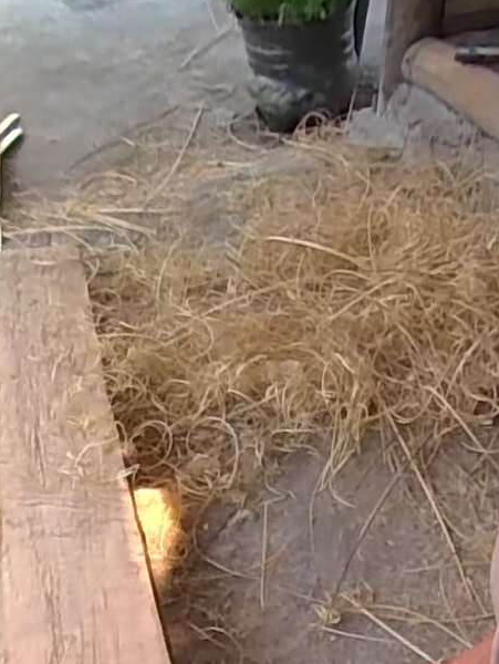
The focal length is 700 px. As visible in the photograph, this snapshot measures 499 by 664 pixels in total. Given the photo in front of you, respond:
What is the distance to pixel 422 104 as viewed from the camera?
1.270m

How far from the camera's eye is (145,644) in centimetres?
54.7

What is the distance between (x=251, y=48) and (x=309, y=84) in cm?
13.6

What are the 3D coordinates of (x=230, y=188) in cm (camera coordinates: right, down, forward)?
(-3.0, -24.3, 127.7)

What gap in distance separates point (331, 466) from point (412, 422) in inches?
5.19

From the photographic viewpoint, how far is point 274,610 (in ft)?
2.148

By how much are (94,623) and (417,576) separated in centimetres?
31.8

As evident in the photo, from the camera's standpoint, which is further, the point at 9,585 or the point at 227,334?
the point at 227,334

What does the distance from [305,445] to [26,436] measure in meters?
0.309

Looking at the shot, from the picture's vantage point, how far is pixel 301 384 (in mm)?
849

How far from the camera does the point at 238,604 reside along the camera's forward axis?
66.5 centimetres

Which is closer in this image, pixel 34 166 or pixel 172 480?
pixel 172 480

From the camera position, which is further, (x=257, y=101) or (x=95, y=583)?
(x=257, y=101)

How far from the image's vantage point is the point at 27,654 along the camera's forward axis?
54.9 cm

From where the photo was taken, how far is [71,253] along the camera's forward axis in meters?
1.082

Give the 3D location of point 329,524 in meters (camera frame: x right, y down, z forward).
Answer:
(0.086, 0.208, 0.733)

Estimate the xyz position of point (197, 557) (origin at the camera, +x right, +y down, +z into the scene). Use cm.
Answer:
(-5.5, 23.5, 70.9)

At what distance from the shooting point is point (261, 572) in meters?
0.691

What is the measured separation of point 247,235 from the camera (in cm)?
108.0

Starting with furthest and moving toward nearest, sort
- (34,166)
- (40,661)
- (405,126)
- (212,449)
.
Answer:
1. (34,166)
2. (405,126)
3. (212,449)
4. (40,661)

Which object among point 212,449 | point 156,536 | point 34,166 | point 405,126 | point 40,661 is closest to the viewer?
point 40,661

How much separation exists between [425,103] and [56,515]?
3.136 feet

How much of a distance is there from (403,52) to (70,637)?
3.667ft
